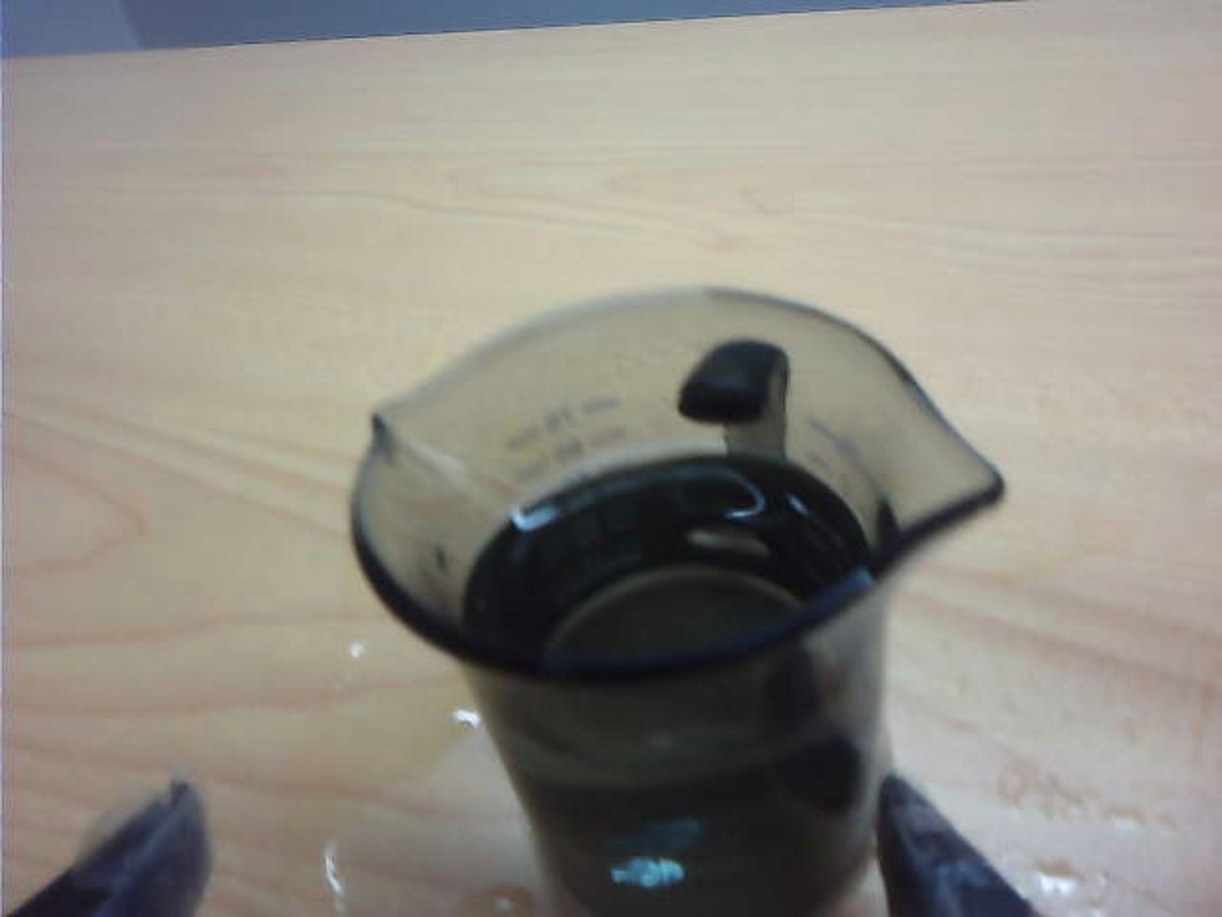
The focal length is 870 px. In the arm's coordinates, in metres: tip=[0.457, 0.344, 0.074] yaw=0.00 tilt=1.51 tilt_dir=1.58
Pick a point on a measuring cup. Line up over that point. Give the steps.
Measuring cup: pixel (652, 507)
Going straight down, the gripper lands at: (573, 886)
Gap right in the image ≈ 0.013 m
Gap up in the image ≈ 0.040 m
Image right, in the arm's axes = (cos(yaw), sin(yaw)) = (cos(0.00), sin(0.00)) = (1.000, 0.000)
Image up, in the arm's axes = (-sin(yaw), cos(yaw)) = (0.000, 1.000)
Move = gap right × image right + gap up × image up = 0.013 × (1.000, 0.000) + 0.040 × (0.000, 1.000) = (0.013, 0.040) m
Goal = tip + move = (0.457, 0.344) + (0.013, 0.040) = (0.470, 0.384) m
Distance to move = √(0.013² + 0.040²) = 0.042 m
Already lined up (within 0.02 m)? 0.042 ≥ 0.02, so no
